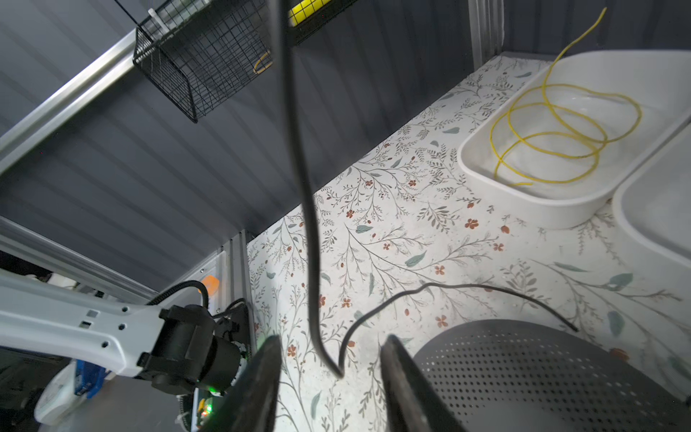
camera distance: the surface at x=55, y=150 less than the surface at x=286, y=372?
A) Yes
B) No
B)
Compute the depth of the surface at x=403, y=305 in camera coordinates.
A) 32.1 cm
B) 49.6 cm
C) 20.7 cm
A)
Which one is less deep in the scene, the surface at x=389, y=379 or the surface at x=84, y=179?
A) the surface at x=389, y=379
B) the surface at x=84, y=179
A)
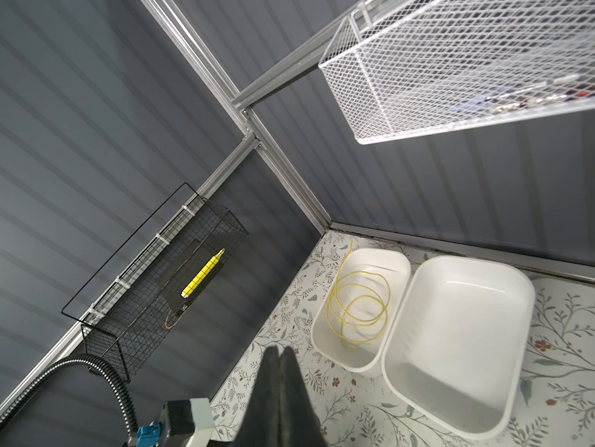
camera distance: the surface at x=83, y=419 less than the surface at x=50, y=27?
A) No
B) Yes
A)
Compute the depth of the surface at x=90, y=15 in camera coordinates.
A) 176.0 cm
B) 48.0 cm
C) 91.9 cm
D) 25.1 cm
B)
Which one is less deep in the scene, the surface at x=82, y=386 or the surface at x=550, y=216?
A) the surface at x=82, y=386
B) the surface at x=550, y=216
B)
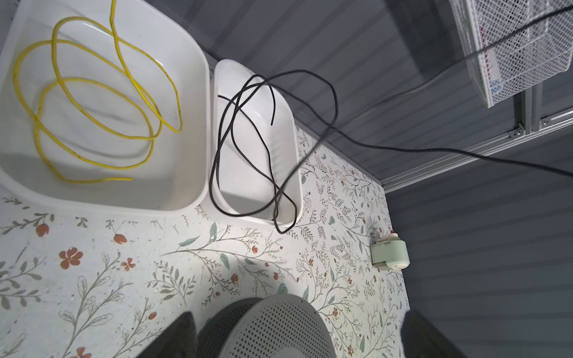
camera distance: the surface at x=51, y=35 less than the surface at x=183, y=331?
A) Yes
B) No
B)
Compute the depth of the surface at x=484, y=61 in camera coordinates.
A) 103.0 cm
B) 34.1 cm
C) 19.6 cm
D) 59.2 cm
B)
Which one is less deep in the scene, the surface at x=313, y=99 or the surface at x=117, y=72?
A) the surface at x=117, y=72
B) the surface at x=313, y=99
A)
